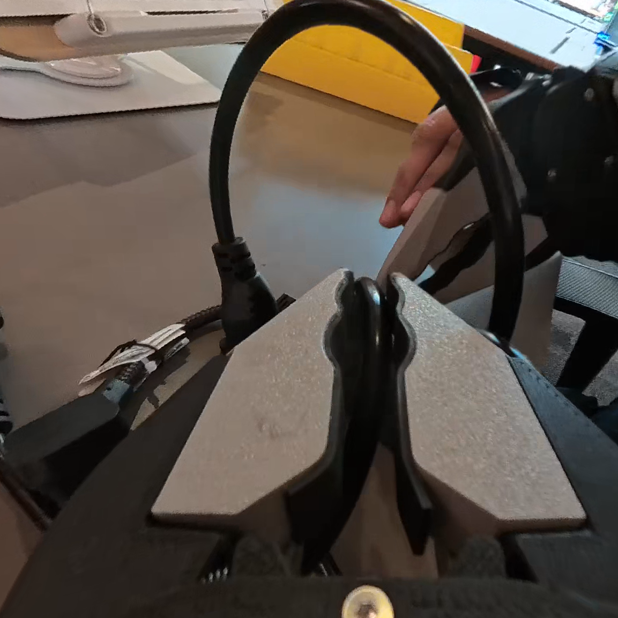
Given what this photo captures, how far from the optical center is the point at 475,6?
80.56 inches

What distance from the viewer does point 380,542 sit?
0.620 feet

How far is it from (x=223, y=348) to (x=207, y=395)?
16.3 cm

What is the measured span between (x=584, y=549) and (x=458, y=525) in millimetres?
18

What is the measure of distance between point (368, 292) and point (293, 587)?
9.2 centimetres

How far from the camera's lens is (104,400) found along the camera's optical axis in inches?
7.17

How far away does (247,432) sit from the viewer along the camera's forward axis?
79 mm

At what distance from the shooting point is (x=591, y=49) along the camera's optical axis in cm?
204.9

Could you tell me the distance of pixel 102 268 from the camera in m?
0.283

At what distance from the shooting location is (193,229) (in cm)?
32.6

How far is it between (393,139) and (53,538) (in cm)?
54.3

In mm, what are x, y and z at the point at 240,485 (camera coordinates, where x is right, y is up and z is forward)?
(-10, -28, 70)

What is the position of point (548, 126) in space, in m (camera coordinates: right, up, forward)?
(0.122, 0.093, 0.205)

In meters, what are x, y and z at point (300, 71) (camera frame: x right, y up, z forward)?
(-0.005, 0.310, 0.578)

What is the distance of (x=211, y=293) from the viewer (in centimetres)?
28.3

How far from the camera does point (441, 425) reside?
0.248 feet
